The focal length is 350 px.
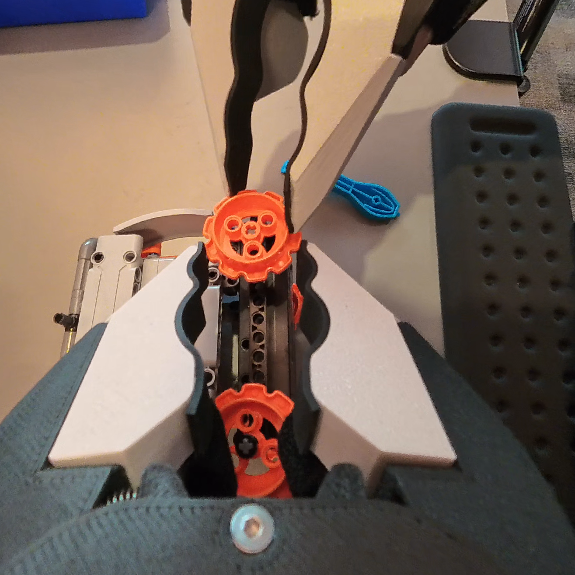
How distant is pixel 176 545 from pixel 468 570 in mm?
38

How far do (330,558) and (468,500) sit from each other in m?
0.026

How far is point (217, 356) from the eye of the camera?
0.154 m

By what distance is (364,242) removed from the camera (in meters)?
0.286

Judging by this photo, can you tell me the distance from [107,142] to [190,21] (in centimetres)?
19.9

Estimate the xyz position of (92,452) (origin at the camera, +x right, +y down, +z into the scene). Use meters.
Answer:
(-0.035, 0.029, 0.060)

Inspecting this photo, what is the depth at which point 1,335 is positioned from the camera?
23.3cm

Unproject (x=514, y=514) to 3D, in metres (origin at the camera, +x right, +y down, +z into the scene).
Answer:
(0.034, 0.035, 0.058)

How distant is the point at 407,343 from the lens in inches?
3.51

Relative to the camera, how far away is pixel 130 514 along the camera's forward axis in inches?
1.93

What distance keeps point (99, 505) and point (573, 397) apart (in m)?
0.300

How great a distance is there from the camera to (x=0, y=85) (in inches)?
10.81

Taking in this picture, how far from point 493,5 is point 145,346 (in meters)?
0.454

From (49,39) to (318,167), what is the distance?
0.332 metres

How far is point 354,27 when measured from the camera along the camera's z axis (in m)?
0.098

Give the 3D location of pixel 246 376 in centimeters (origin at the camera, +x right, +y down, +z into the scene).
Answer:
(-1.9, 3.9, 15.5)

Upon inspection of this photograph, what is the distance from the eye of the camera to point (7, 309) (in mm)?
237

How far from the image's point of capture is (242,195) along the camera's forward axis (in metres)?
0.141
